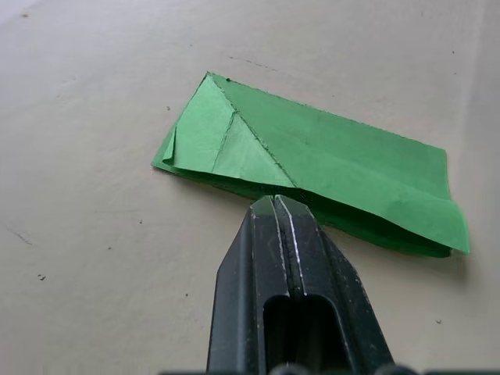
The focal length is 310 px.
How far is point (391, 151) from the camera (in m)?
0.164
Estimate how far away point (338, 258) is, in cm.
6.8
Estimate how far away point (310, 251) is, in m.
0.065
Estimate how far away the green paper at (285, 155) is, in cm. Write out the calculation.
Real size: about 14.4 cm
Edge pixels: (177, 120), (462, 214)
Size in the image = sqrt((462 - 177)^2 + (214 - 120)^2) = 300 px
Distance = focal length * real size / size in the image = 310 * 14.4 / 300 = 14.9 cm
